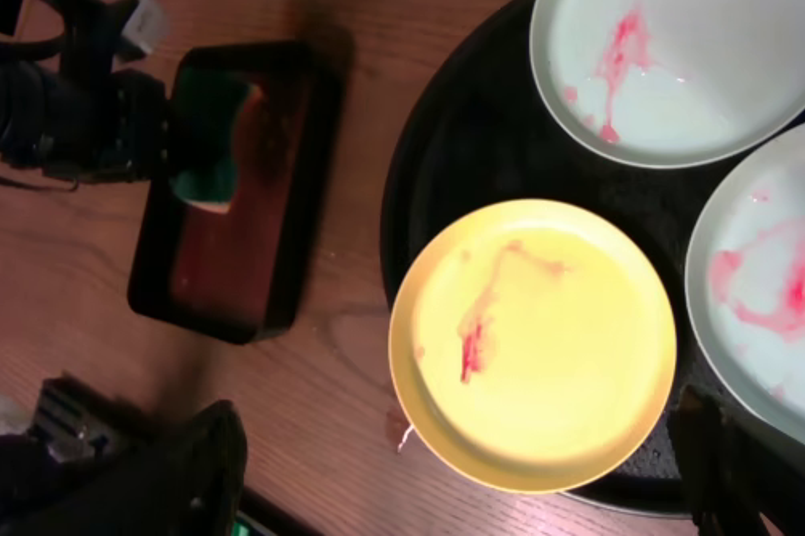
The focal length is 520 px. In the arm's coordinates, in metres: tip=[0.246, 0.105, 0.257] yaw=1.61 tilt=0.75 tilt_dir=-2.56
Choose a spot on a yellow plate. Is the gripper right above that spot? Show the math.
Yellow plate: at (533, 342)
Going straight down, the gripper lands at: (626, 376)
Offset right in the picture ≈ -0.059 m
Offset up in the picture ≈ 0.021 m
Picture right, in the arm's axes = (cos(yaw), sin(yaw)) = (cos(1.61), sin(1.61)) = (-0.039, 0.999)
Picture up, in the arm's axes = (-sin(yaw), cos(yaw)) = (-0.999, -0.039)
Move = offset right * picture right + offset up * picture up = -0.059 * (-0.039, 0.999) + 0.021 * (-0.999, -0.039) = (-0.019, -0.060) m
Goal = tip + move = (0.246, 0.105) + (-0.019, -0.060) = (0.227, 0.045) m
Distance to move = sqrt((-0.019)^2 + (-0.060)^2) = 0.063 m
Lined up (within 0.02 m)? 0.063 >= 0.02, so no
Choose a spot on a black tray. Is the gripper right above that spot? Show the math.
Black tray: at (486, 153)
Going straight down, the gripper lands at: (626, 376)
Offset right in the picture ≈ -0.093 m
Offset up in the picture ≈ 0.163 m
Picture right, in the arm's axes = (cos(yaw), sin(yaw)) = (cos(1.61), sin(1.61)) = (-0.039, 0.999)
Picture up, in the arm's axes = (-sin(yaw), cos(yaw)) = (-0.999, -0.039)
Move = offset right * picture right + offset up * picture up = -0.093 * (-0.039, 0.999) + 0.163 * (-0.999, -0.039) = (-0.159, -0.099) m
Goal = tip + move = (0.246, 0.105) + (-0.159, -0.099) = (0.087, 0.006) m
Distance to move = sqrt((-0.159)^2 + (-0.099)^2) = 0.187 m
Lined up (within 0.02 m)? 0.187 >= 0.02, so no
